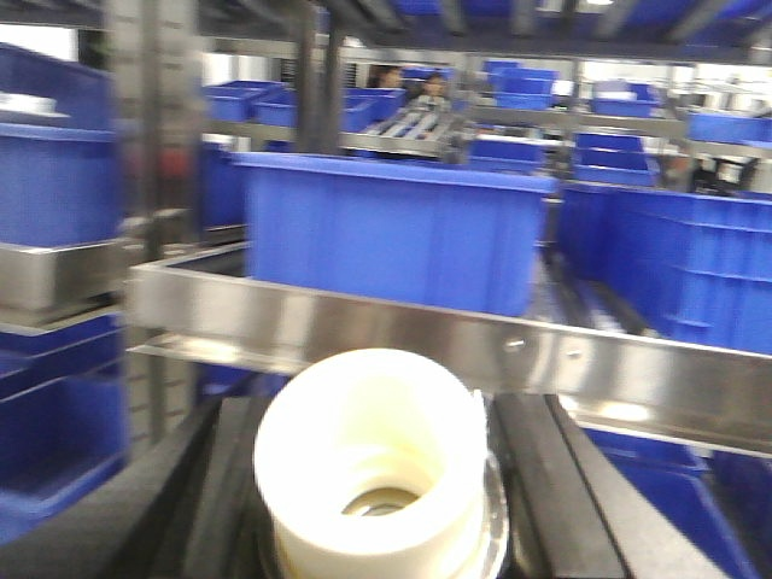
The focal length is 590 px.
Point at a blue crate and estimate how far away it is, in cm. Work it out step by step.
Location: (427, 235)
Edge pixels: (249, 220), (533, 246)
Size in pixels = √((533 - 249)² + (246 - 220)²) = 285 px
Real size ≈ 32.0 cm
Distance from the camera = focal length × real size / size in pixels = 590 × 32.0 / 285 = 66.2 cm
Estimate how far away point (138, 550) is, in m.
0.073
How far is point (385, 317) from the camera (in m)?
0.638
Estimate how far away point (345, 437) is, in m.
0.108
